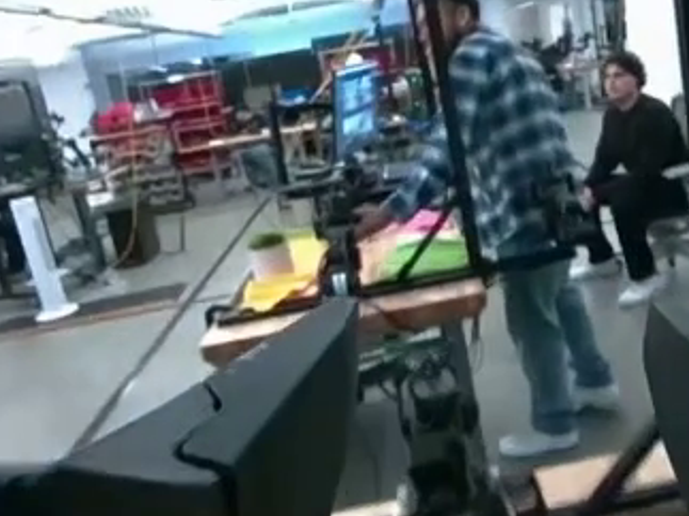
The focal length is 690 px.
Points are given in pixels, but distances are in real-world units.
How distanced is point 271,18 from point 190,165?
1.403 m

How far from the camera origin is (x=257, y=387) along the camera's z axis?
77 mm

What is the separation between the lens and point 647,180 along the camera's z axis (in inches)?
126.38

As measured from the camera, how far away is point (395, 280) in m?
2.106

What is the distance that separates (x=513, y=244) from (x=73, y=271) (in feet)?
16.084

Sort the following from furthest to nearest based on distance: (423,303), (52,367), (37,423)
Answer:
(52,367)
(37,423)
(423,303)

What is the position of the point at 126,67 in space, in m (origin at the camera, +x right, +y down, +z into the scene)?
(-1.765, -1.583, 5.928)

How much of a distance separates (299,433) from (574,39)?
5614 millimetres

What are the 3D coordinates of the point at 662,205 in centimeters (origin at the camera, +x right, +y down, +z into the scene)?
(158.7, -25.8, 325.2)

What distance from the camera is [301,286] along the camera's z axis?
2224 mm

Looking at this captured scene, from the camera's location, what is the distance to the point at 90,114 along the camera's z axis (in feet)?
19.645

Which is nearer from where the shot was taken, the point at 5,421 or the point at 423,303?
the point at 423,303

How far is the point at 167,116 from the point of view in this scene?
234.04 inches

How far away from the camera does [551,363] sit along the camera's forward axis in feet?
7.850

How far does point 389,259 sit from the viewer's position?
2287 mm

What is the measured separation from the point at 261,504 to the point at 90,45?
644.9cm

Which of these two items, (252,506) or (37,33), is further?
(37,33)

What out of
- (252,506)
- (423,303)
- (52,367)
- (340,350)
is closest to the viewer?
(252,506)

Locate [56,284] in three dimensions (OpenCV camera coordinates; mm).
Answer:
(-2204, 193, 5788)

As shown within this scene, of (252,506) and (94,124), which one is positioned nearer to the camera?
(252,506)

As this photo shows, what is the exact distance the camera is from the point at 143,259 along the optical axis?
20.560 ft

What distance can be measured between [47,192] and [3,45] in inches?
48.14

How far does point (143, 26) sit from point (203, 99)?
0.720 meters
